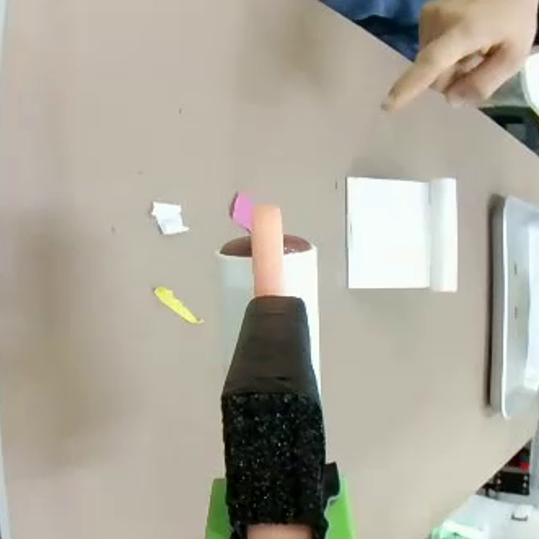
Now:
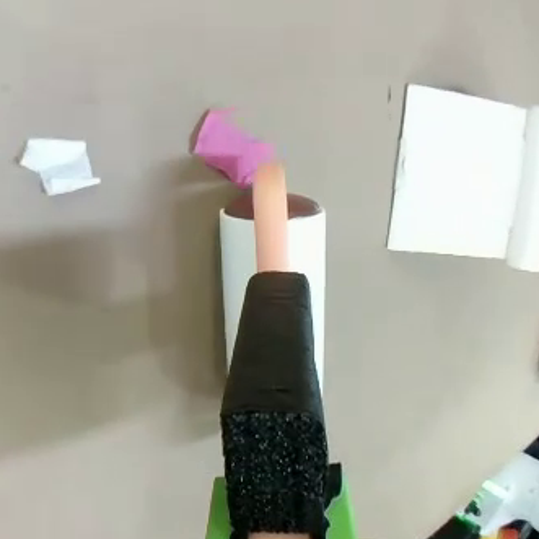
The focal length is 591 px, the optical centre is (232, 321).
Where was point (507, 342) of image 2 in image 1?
[451, 375]
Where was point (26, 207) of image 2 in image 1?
[151, 241]
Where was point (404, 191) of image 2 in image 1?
[354, 247]
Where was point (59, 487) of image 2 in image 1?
[166, 429]
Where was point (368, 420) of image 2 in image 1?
[353, 419]
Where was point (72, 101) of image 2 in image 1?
[171, 183]
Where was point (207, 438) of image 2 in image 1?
hidden
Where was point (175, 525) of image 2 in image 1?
hidden
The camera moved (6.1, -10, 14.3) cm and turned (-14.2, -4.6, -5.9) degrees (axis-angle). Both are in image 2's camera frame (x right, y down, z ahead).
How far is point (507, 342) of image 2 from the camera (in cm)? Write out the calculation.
In image 1: (451, 375)
Lens distortion: too large to triangulate
Depth by eye ≈ 57.5 cm
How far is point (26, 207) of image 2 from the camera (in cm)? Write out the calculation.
In image 1: (151, 241)
Lens distortion: too large to triangulate
Depth by eye ≈ 19.8 cm
